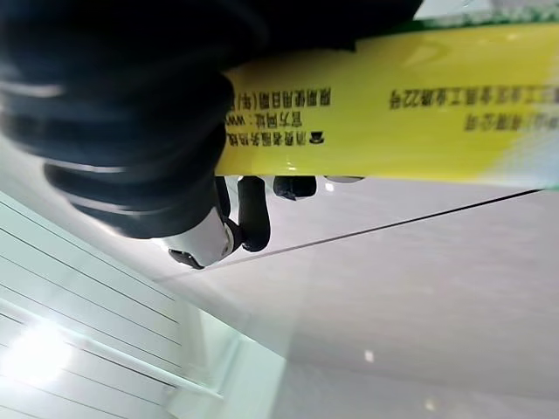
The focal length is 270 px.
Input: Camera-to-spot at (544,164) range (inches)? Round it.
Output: 3in
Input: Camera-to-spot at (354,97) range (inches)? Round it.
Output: 3in
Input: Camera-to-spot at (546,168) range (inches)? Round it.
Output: 3in
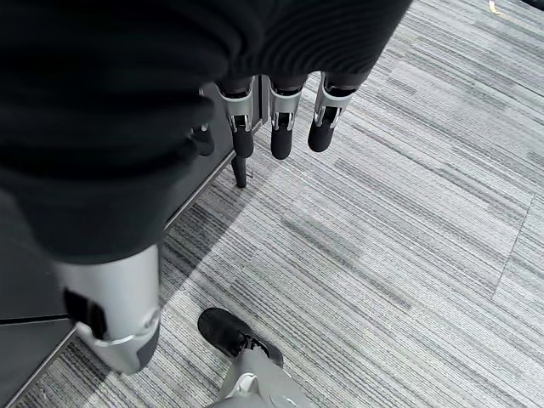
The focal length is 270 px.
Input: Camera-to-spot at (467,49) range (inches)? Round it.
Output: 32in
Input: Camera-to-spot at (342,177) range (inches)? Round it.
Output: 27in
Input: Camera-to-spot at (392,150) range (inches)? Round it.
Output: 28in
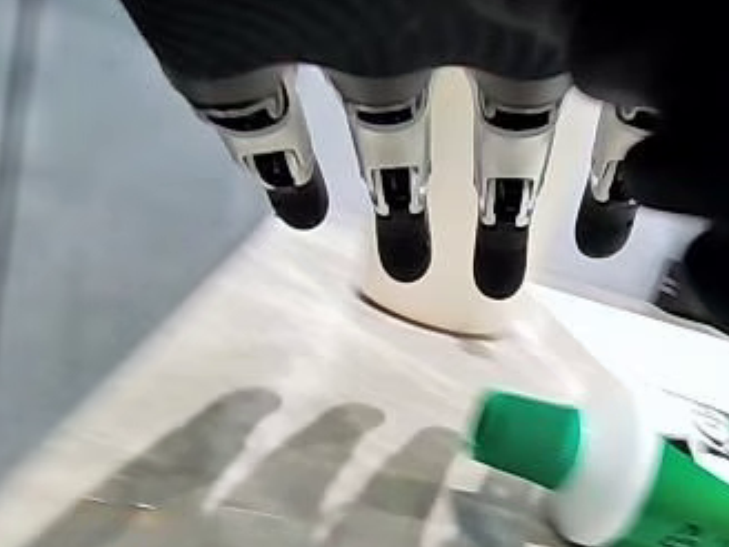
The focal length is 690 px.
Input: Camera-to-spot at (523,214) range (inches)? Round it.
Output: 7in
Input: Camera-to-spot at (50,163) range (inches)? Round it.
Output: 23in
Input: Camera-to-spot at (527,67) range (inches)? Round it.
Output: 4in
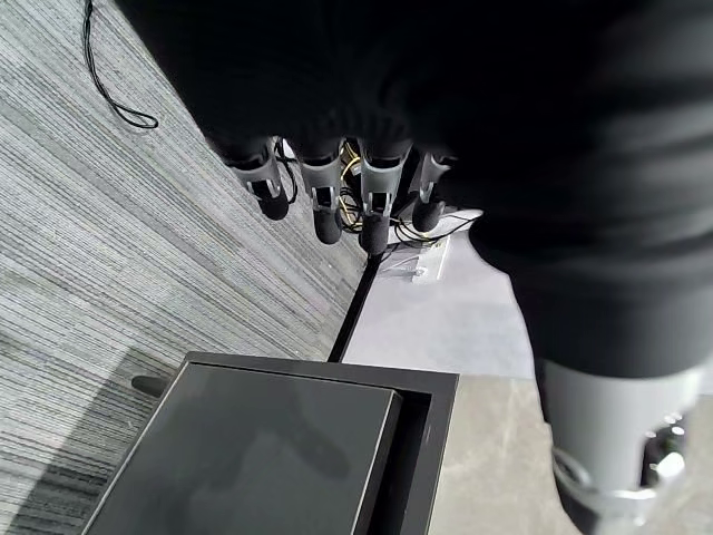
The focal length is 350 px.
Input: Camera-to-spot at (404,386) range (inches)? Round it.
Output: 11in
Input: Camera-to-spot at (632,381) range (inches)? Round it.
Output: 3in
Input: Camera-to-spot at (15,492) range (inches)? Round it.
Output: 20in
